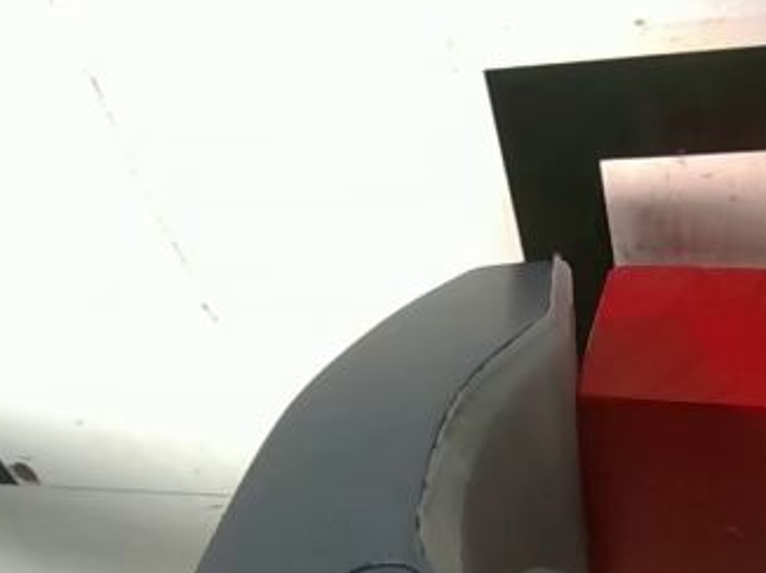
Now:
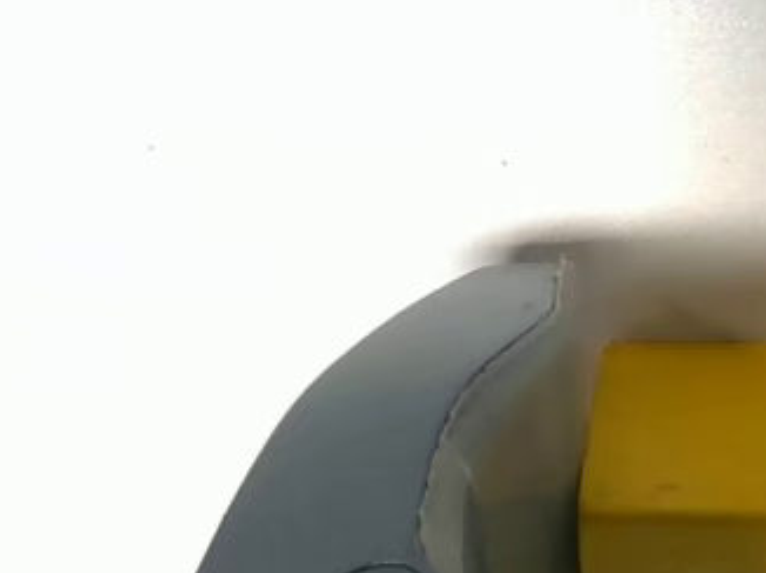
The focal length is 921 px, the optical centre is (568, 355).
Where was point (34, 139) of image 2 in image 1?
out of view
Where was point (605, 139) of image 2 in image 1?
out of view
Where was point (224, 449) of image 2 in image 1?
out of view
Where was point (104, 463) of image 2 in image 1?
out of view
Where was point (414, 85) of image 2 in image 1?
out of view
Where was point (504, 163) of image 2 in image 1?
out of view
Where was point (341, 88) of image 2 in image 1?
out of view
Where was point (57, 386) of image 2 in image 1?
out of view
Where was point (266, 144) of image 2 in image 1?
out of view
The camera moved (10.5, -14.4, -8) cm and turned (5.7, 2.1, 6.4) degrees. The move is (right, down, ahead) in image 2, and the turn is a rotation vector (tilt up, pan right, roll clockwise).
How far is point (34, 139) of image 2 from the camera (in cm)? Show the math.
Match in image 1: out of view, so can't triangulate
Estimated depth: about 14.0 cm
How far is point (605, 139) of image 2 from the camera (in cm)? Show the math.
Match in image 1: out of view, so can't triangulate
Estimated depth: about 12.9 cm
